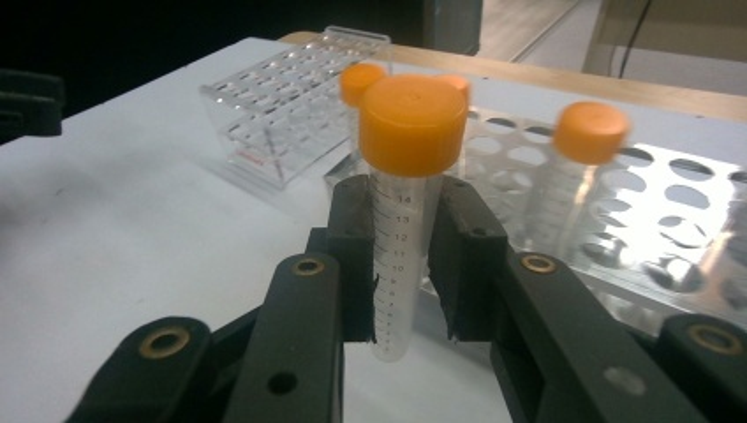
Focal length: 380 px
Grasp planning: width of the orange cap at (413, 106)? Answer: Something like 18mm.
